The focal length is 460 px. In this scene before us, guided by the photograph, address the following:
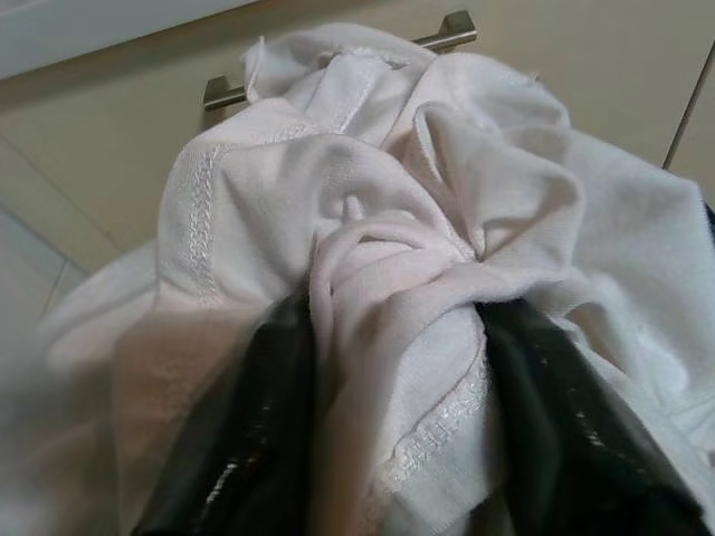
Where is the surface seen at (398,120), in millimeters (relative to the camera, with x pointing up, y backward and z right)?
(41, -128, 10)

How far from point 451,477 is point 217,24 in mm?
296

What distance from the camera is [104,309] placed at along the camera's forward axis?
120mm

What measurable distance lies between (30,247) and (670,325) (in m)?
0.447

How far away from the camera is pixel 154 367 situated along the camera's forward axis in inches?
3.54

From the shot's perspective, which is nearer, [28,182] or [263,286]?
[263,286]

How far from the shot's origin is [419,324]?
0.230ft

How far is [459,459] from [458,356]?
15 mm

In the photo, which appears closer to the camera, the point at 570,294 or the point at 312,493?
the point at 312,493

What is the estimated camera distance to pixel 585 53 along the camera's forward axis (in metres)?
0.307

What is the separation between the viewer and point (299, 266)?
0.327 ft

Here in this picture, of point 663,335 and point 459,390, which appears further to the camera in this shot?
point 663,335

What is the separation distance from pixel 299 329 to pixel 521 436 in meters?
0.038

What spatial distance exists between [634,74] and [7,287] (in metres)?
0.501

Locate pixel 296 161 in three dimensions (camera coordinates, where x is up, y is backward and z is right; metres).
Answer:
(0.024, -0.103, -0.015)

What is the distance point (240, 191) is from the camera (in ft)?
0.334

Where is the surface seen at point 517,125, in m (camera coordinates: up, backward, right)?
(0.040, -0.130, 0.045)

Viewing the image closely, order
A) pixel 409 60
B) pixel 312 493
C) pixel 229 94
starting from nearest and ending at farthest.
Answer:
pixel 312 493 < pixel 409 60 < pixel 229 94

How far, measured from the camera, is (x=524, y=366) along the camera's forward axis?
0.066m

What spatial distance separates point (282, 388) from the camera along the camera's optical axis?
0.211ft

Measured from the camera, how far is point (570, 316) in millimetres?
91

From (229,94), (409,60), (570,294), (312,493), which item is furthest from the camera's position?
(229,94)
